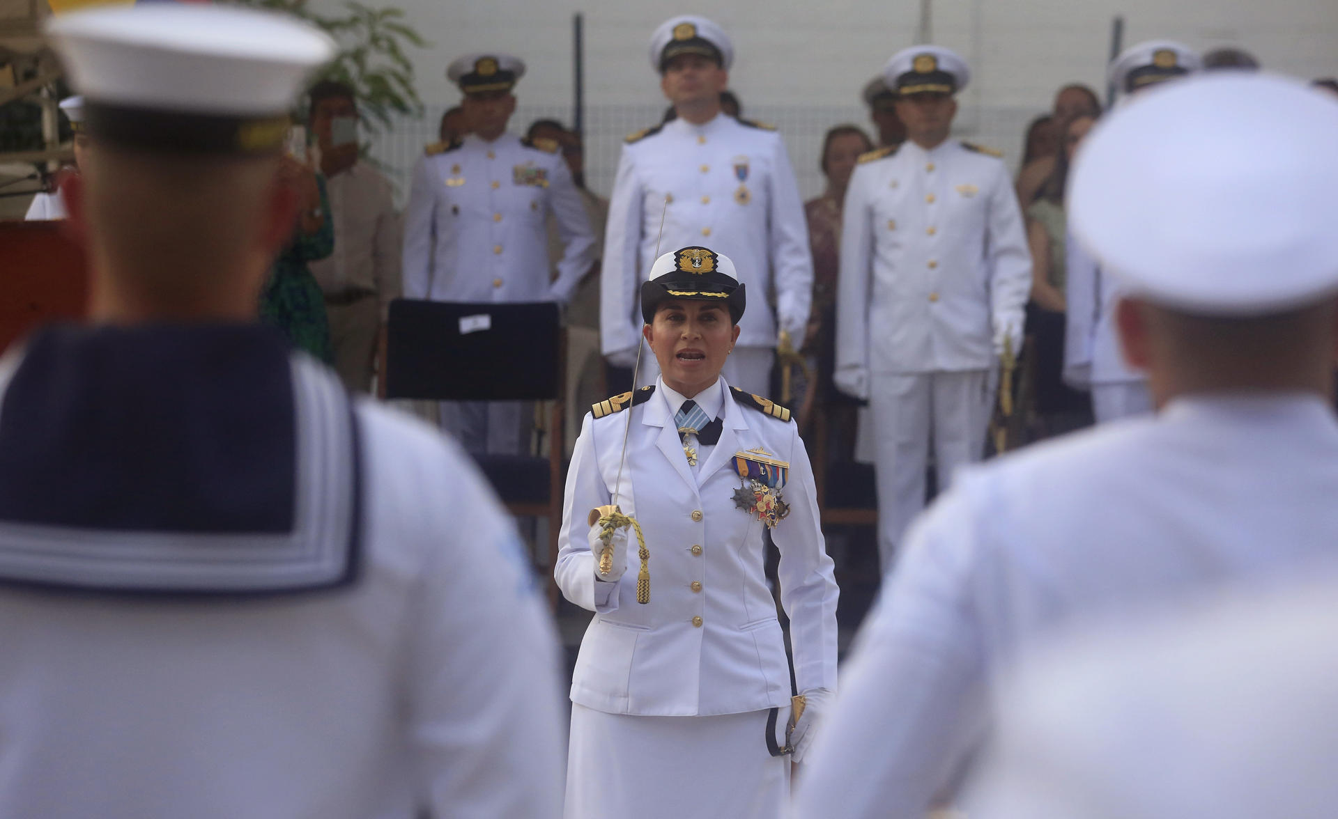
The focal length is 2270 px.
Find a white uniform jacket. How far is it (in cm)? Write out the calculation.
Location: (696, 569)
Edge pixels: (658, 381), (728, 711)
Size in pixels = √((728 - 658)² + (711 - 381)²) = 337 px
True size ≈ 63.6 cm
Distance from the camera = focal length · true size / size in pixels = 2270 · 63.6 / 337 = 428.4 cm
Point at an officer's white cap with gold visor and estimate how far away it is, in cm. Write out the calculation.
Location: (693, 281)
Edge pixels: (641, 285), (741, 283)
Size in pixels = √((741 - 641)² + (285 - 283)²) = 100 px
True size ≈ 20.0 cm
Distance from the camera = focal length · true size / size in pixels = 2270 · 20.0 / 100 = 454.0 cm
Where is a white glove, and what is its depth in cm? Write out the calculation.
Location: (808, 720)
Edge pixels: (791, 760), (823, 688)
Size in pixels = √((823 - 791)² + (760 - 688)²) = 79 px
True size ≈ 14.9 cm
Distance from the camera = focal length · true size / size in pixels = 2270 · 14.9 / 79 = 428.1 cm
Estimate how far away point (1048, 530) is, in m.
2.747
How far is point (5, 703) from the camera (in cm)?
277.5
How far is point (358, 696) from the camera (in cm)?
278.1
